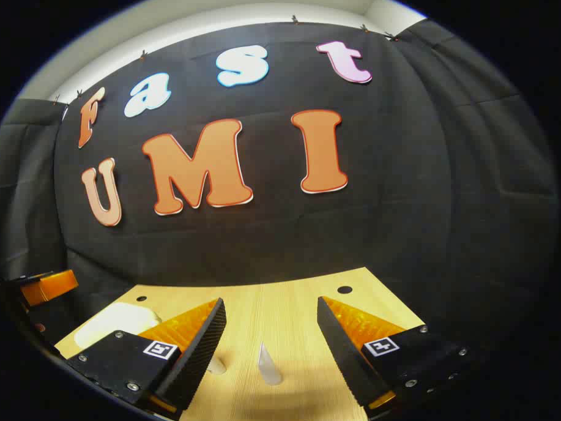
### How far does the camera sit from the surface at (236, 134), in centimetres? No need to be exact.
56 centimetres

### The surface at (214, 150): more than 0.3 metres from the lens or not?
Yes

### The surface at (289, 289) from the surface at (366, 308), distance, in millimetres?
300 millimetres

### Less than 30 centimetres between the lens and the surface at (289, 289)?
No

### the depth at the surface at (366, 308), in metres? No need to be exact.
0.49 metres

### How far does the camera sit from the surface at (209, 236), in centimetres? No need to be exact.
67 centimetres

